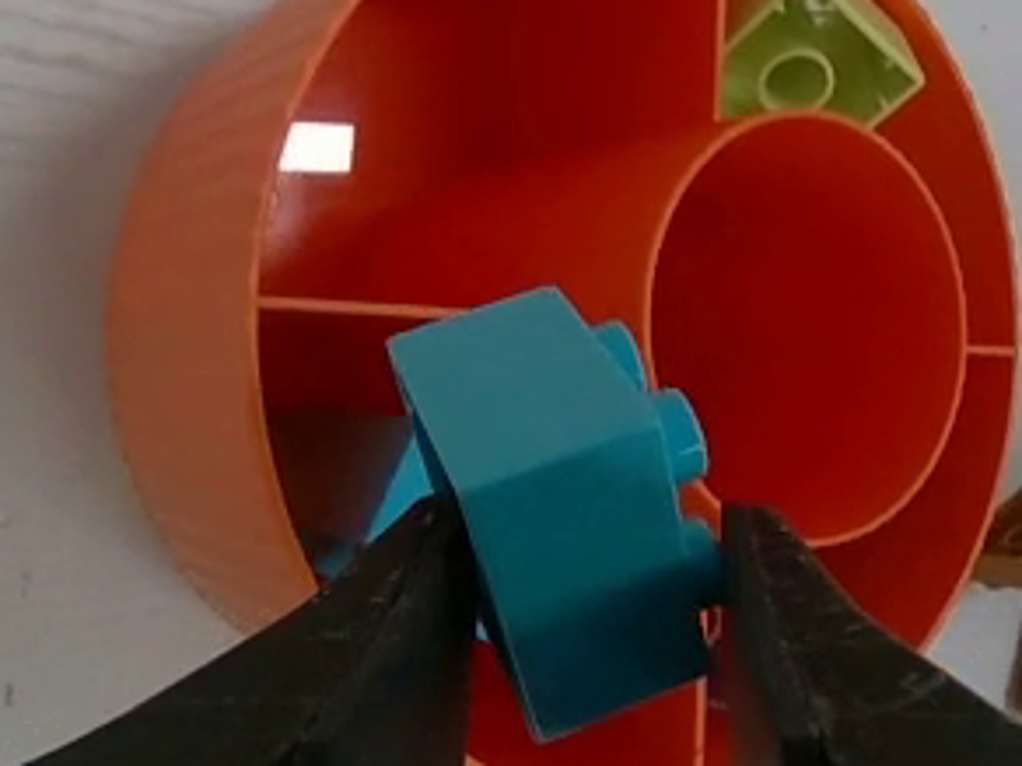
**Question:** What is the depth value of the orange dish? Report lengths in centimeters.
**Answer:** roughly 18.7 cm

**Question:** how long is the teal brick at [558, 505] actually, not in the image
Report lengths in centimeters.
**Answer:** roughly 4.4 cm

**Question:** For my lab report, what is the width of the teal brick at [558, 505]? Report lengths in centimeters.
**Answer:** roughly 2.5 cm

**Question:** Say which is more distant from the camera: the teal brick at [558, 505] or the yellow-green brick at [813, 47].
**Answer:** the yellow-green brick

